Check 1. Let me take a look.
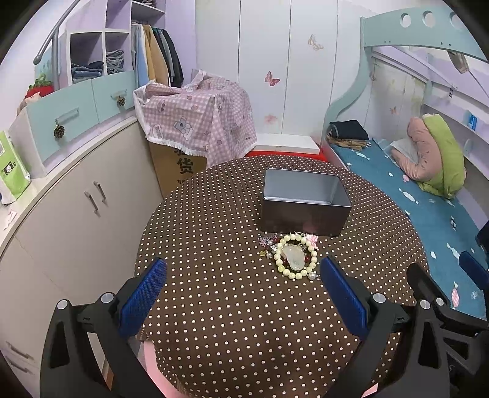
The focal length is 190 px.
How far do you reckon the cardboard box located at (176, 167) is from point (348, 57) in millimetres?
1674 mm
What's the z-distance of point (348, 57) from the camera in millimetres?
1077 mm
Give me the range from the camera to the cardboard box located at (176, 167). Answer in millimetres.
1084 mm
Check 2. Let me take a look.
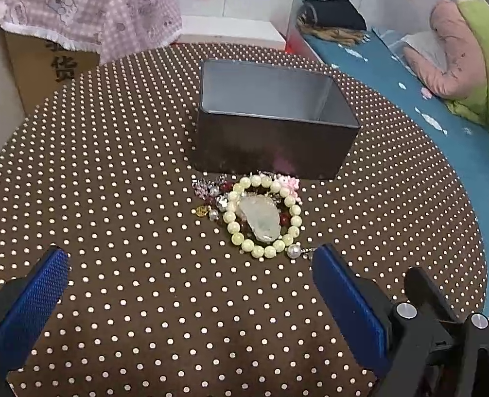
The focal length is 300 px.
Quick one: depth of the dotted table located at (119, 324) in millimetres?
182 mm
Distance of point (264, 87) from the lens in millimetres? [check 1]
1374 mm
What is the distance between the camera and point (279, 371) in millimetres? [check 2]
184 mm
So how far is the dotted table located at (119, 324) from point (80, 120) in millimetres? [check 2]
234 mm
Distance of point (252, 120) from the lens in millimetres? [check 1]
1413 mm
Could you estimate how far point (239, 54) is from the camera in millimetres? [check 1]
1187 mm
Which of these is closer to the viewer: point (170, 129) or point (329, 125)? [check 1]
point (170, 129)
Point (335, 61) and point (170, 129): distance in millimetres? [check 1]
1451 mm
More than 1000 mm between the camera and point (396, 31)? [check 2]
yes
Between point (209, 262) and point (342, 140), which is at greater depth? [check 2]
point (342, 140)
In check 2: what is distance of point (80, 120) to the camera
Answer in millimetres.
296 mm
